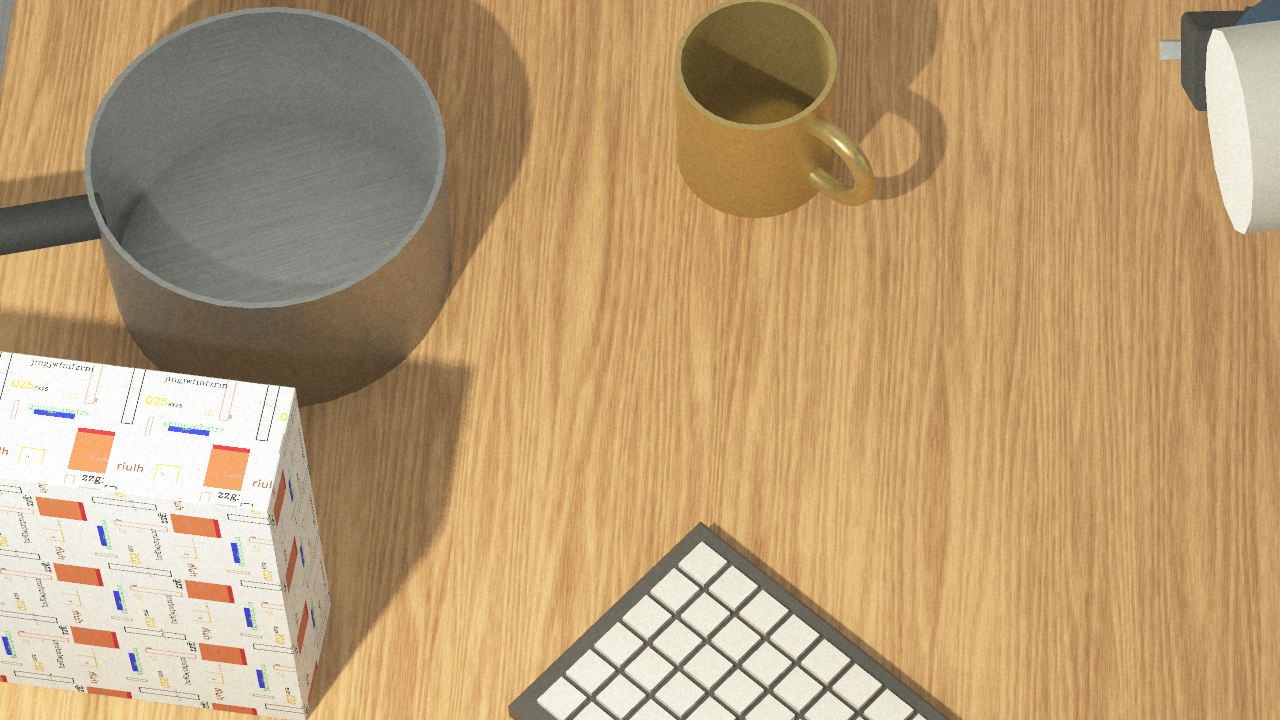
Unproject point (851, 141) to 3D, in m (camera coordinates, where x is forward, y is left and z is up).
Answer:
(2.182, -0.101, 0.104)

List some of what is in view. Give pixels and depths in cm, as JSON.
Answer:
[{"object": "mug", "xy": [762, 111], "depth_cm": 226.7}]

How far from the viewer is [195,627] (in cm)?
203.7

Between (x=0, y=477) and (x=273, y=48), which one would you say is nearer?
(x=0, y=477)

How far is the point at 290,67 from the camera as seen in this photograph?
223.0 cm

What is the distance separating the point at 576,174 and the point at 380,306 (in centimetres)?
15.8

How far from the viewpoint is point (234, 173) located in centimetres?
225.5

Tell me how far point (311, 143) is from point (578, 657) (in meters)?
0.322

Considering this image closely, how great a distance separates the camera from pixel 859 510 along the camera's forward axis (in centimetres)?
215.3

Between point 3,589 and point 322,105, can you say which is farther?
point 322,105

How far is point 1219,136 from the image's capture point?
1.820 m

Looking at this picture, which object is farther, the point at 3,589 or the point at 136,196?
the point at 136,196

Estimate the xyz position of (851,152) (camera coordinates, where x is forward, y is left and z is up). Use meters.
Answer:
(2.181, -0.101, 0.099)

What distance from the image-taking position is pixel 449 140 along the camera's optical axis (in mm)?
2267

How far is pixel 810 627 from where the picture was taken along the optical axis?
210.6cm

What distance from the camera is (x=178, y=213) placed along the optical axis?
88.32 inches

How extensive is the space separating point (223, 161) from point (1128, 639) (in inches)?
19.95

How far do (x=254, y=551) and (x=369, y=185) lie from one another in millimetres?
331
